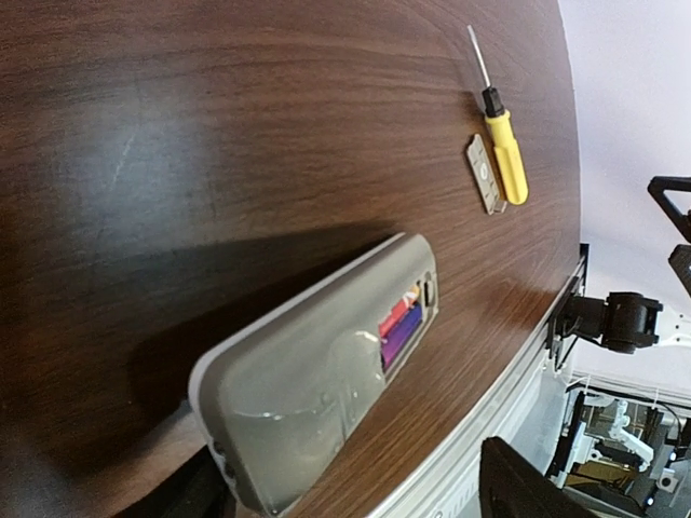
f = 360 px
- Does the screwdriver lie on the left-hand or right-hand side of the gripper?
- right
- How much more forward travel do the fingers need to be level with the screwdriver?
- 7.4 inches
- How much higher or lower than the tool line is the screwdriver, as seen by the wrist camera?
- up: 3.5 inches
